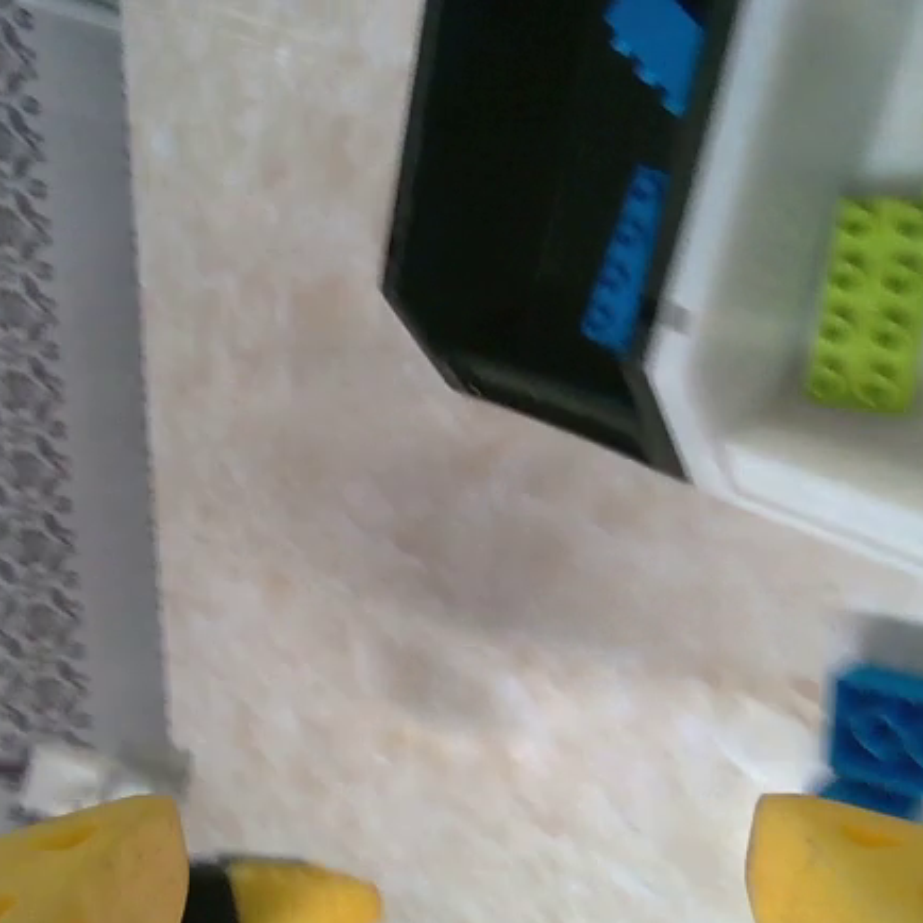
Does the end effector have to travel left to line up with the blue lego at (913,734)? no
Does the end effector have to travel left to line up with the small blue brick at (615,298)? no
Quick check: fingertips to the blue lego at (913,734), along the approach axis, how far? 13.1 cm
how far ahead along the gripper direction is the small blue brick at (615,298) 24.3 cm
need the TCP aimed at the small blue brick at (615,298), camera frame up or down? up
